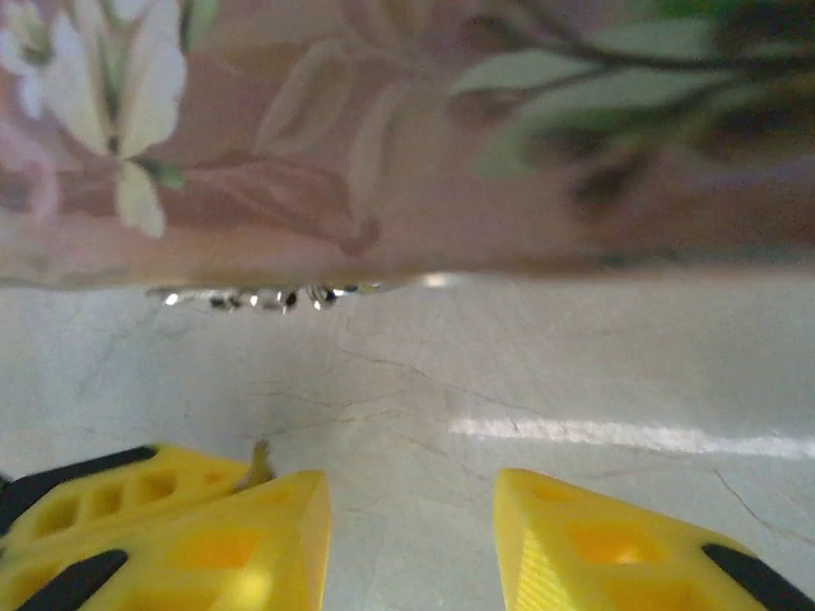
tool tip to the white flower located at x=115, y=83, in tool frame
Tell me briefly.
The fingertips need to go 1.3 inches left, 2.8 inches up and 0.3 inches back.
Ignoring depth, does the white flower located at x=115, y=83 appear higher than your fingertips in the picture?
Yes.
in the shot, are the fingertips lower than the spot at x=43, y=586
No.
